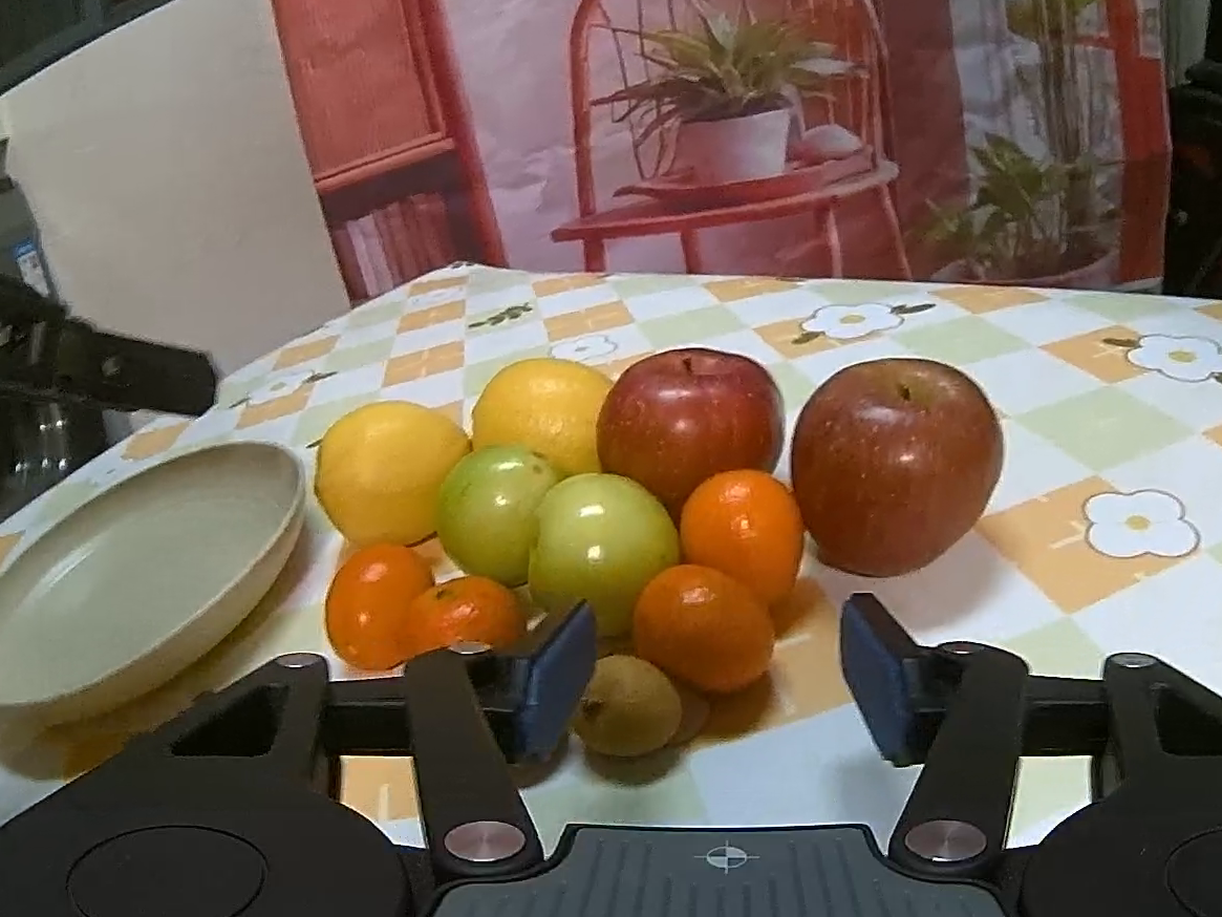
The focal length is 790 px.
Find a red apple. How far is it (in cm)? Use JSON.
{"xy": [896, 454], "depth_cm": 20.5}
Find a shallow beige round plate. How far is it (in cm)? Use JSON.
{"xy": [144, 577], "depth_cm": 28.7}
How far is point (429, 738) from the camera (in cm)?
7.4
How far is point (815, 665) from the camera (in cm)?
20.6
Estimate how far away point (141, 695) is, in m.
0.204
